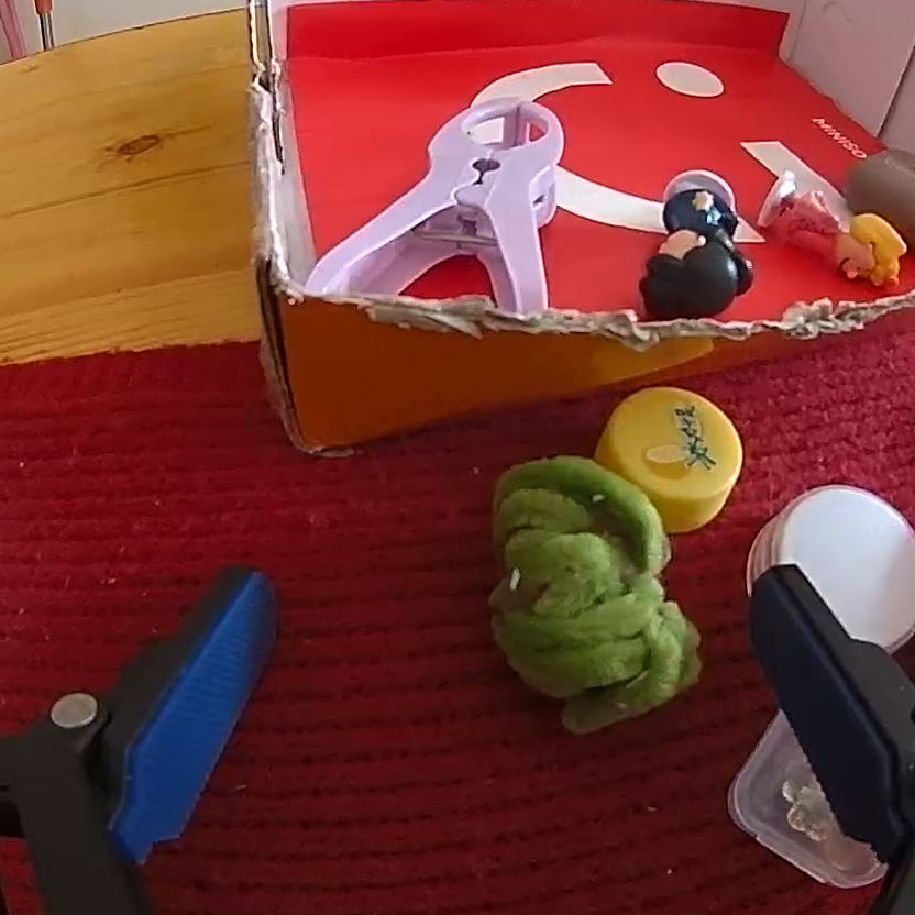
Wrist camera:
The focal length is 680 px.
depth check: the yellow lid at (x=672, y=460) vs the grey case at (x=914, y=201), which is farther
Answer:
The grey case
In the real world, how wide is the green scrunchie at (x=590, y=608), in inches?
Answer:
Roughly 1.2 in
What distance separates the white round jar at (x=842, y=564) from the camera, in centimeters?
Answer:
Roughly 11.8 cm
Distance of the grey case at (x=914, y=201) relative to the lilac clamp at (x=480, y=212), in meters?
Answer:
Roughly 0.155 m
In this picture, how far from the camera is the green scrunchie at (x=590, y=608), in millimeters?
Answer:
Roughly 96 mm
